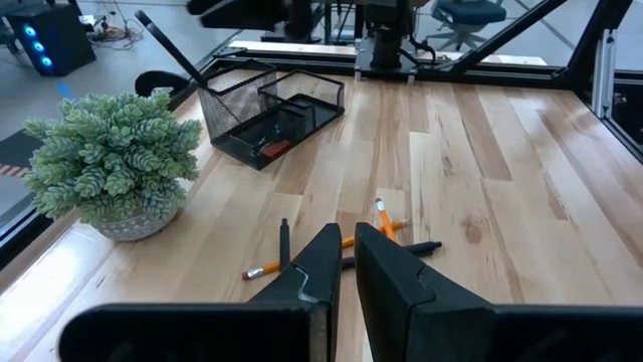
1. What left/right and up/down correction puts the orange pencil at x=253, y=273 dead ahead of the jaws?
Left 3 in, down 5 in.
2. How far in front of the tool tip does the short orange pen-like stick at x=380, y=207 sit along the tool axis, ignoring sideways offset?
Approximately 10 in.
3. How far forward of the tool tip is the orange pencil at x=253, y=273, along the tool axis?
Approximately 7 in.
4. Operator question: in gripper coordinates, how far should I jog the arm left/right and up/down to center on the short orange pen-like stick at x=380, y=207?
Right 2 in, down 4 in.
